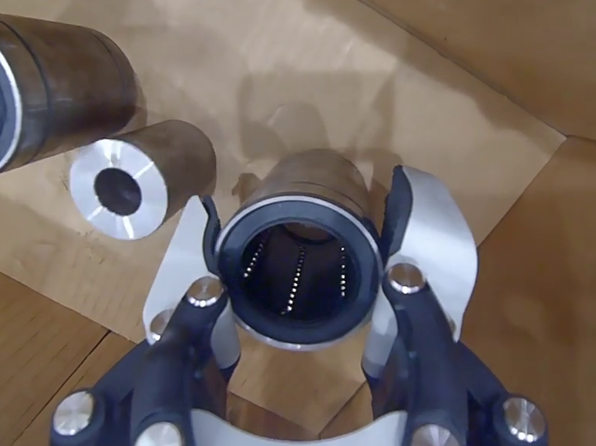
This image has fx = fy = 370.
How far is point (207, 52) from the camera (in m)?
0.161
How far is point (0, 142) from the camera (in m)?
0.108
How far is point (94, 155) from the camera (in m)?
0.124
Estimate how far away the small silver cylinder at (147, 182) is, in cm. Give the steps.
Real size: about 3.3 cm
Edges: (123, 134), (166, 220)
Size in pixels = sqrt((166 - 123)^2 + (220 - 134)^2) = 96 px
Distance from the camera = focal length * real size / size in pixels = 370 * 3.3 / 96 = 12.7 cm
